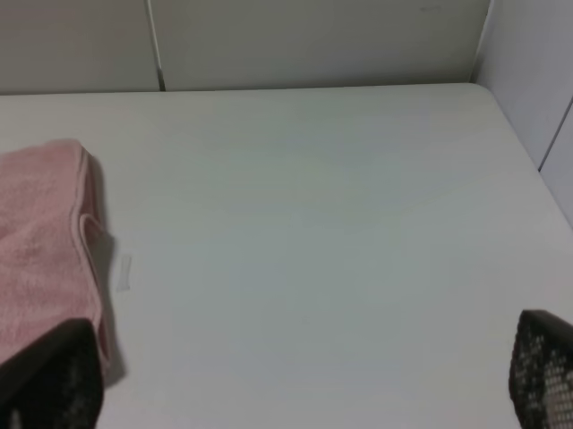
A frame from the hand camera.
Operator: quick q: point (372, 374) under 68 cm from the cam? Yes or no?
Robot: yes
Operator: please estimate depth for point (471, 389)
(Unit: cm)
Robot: 39.2
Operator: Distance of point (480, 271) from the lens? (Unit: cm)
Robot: 47.1
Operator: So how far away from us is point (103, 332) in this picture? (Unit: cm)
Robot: 41.8
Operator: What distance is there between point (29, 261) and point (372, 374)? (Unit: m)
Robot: 0.290
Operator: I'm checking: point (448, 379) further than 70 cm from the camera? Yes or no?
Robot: no
